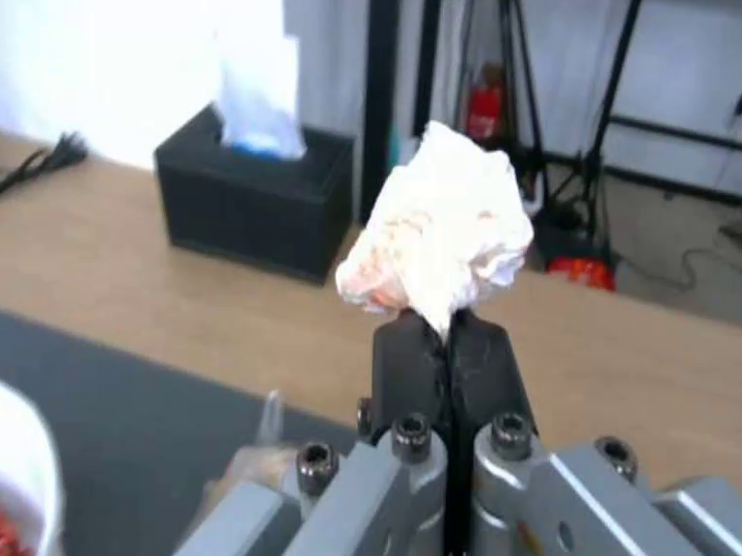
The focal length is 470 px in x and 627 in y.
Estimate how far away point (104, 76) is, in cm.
62.0
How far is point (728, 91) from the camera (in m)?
2.358
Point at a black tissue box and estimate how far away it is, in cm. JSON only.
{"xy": [261, 209], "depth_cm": 50.0}
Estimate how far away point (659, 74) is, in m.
2.407
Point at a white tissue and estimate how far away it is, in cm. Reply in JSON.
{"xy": [444, 241], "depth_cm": 12.4}
